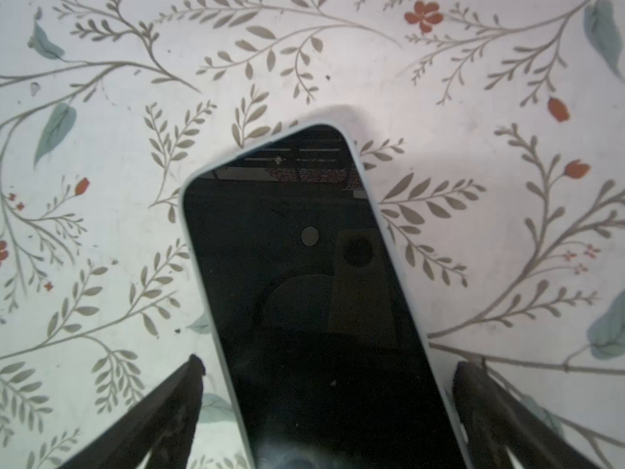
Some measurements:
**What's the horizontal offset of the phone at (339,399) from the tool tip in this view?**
0.3 cm to the right.

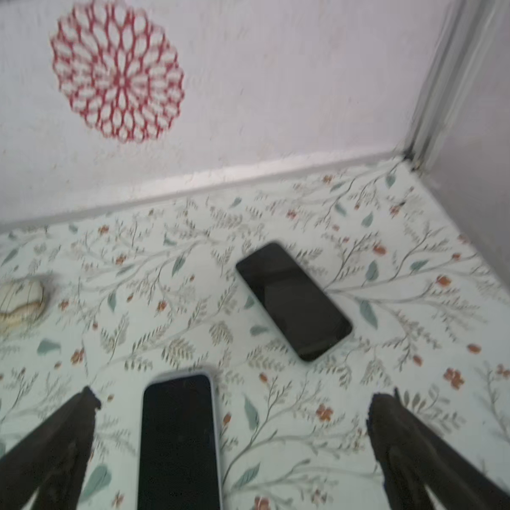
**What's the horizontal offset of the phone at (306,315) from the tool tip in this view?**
8.0 cm to the right.

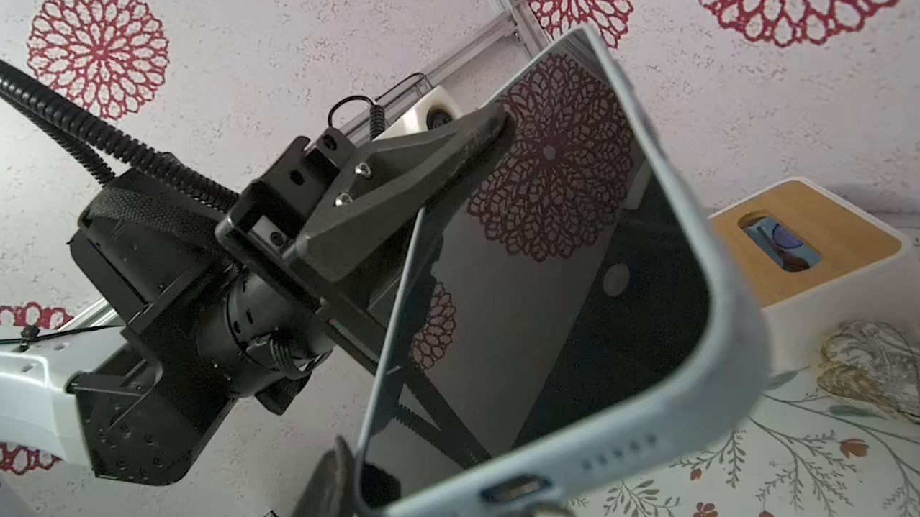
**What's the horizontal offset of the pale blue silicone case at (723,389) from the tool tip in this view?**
3.4 cm to the right.

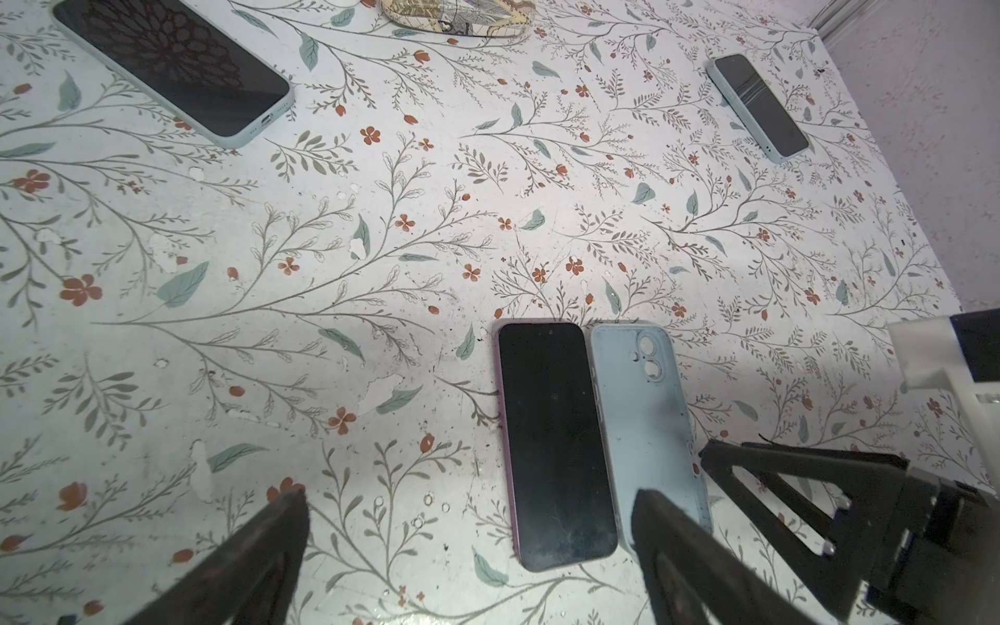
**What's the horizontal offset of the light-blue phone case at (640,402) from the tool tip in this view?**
12.8 cm to the right.

